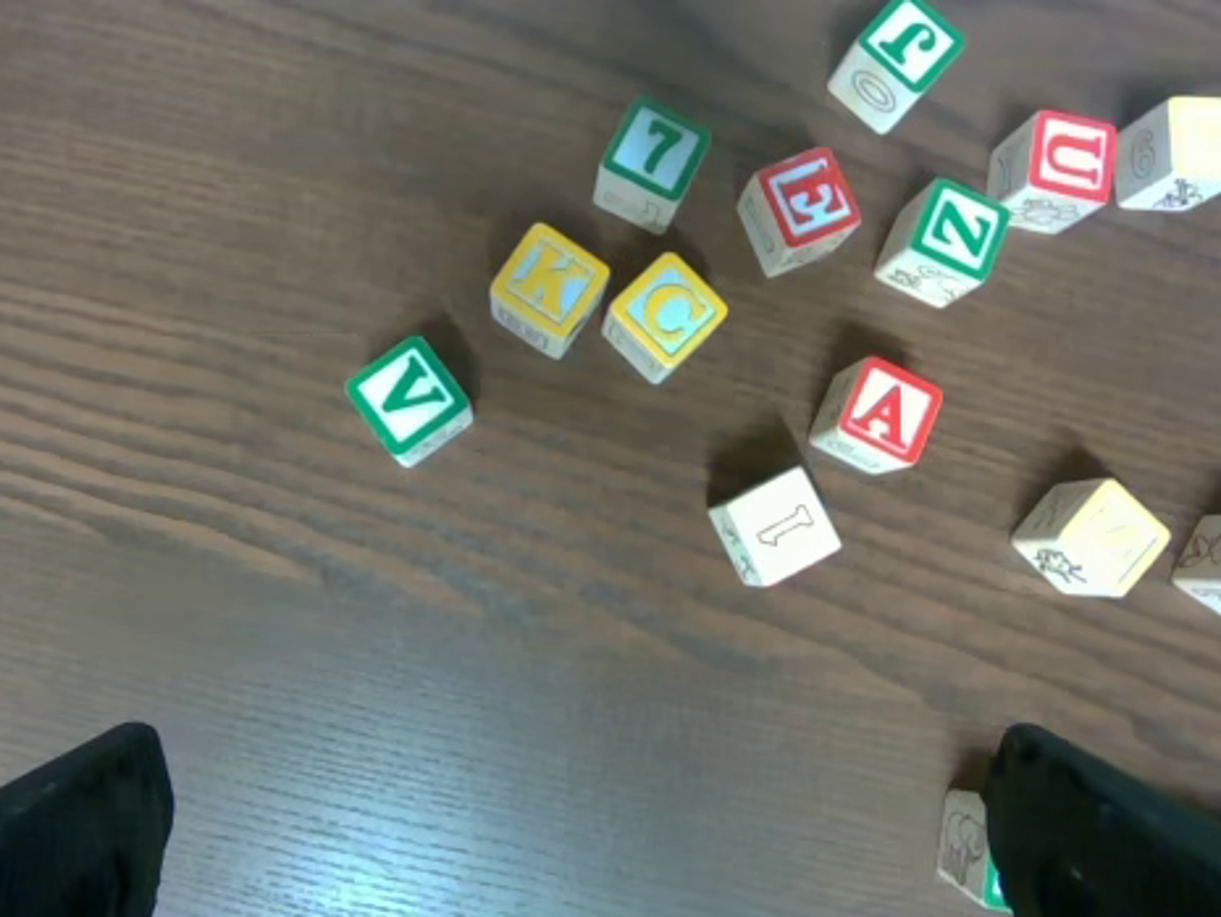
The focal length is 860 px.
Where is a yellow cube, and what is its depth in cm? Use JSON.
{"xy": [665, 313], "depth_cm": 28.3}
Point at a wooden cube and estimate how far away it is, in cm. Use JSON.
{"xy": [1093, 539], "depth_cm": 28.5}
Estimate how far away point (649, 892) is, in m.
0.292
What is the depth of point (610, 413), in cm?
30.9
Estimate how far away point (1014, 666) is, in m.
0.309
